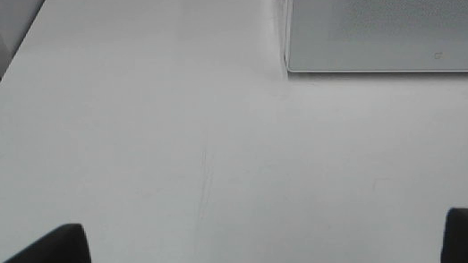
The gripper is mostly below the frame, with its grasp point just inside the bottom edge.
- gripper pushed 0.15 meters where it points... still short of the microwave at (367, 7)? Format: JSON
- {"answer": true}
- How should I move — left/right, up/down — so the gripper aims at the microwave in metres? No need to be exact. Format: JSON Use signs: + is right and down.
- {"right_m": 0.11, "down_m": -0.04}
